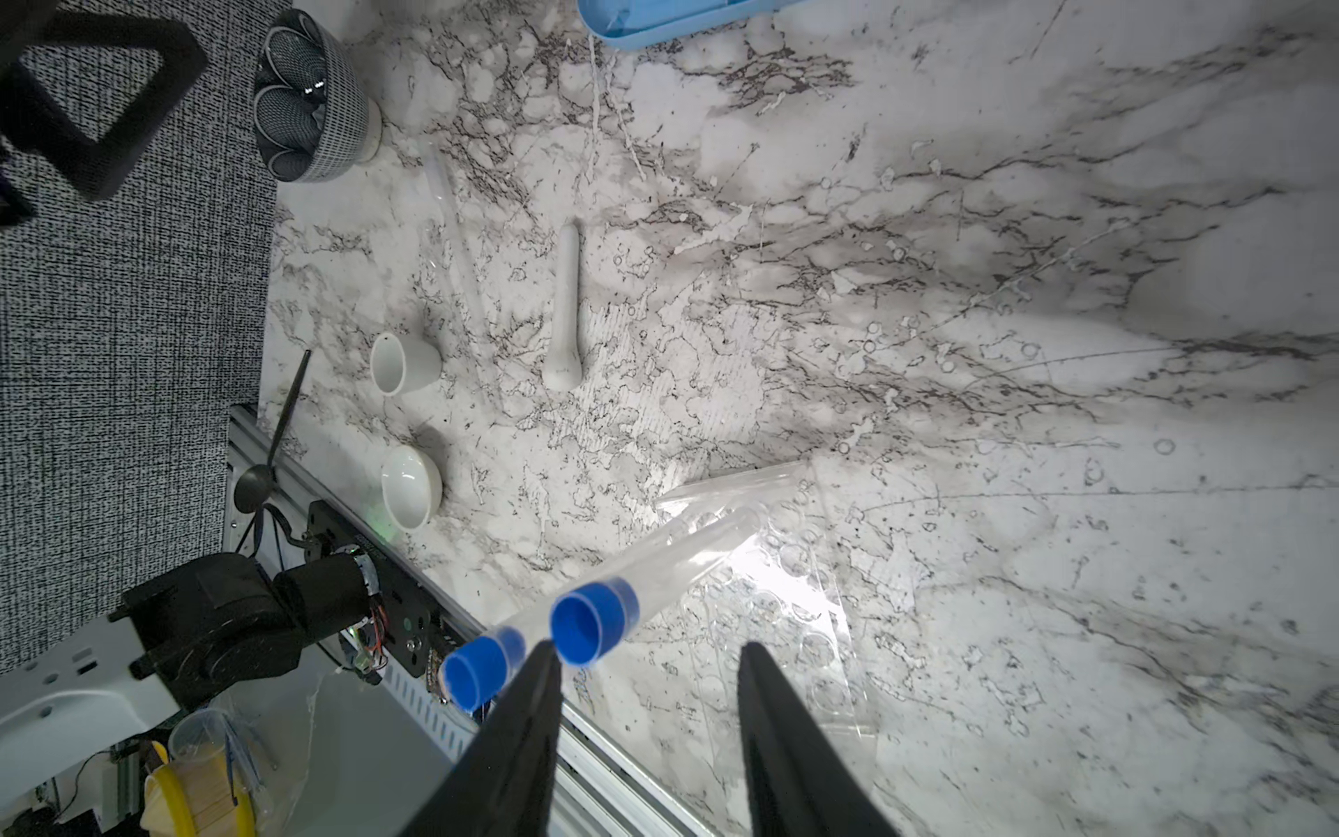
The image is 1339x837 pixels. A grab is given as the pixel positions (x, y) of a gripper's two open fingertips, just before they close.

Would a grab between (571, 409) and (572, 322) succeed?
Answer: No

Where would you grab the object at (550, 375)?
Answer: [[551, 310], [593, 310]]

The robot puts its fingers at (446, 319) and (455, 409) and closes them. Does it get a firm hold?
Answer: No

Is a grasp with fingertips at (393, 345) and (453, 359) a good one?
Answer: Yes

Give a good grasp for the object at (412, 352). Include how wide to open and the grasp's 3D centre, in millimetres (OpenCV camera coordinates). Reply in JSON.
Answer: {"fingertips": [[420, 320], [422, 407]], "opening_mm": 64, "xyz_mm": [-182, -28, 374]}

